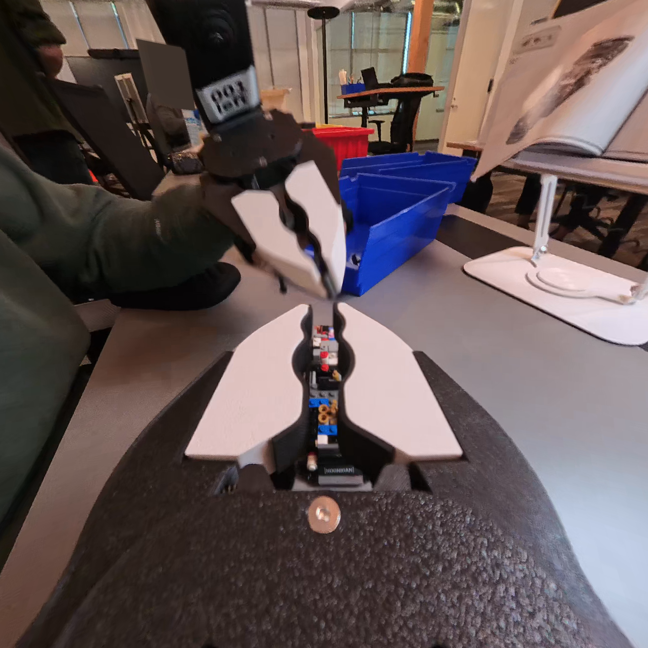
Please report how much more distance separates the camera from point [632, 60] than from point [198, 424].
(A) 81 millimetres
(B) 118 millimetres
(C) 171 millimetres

(C)

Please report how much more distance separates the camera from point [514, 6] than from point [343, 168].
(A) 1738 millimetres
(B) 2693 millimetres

(B)

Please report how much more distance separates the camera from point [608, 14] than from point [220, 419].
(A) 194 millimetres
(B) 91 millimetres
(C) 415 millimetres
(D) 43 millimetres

(A)

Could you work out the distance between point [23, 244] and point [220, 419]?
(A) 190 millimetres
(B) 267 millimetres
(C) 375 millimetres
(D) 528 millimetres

(C)

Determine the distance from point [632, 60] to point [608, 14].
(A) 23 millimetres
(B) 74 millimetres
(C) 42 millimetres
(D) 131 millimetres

(B)

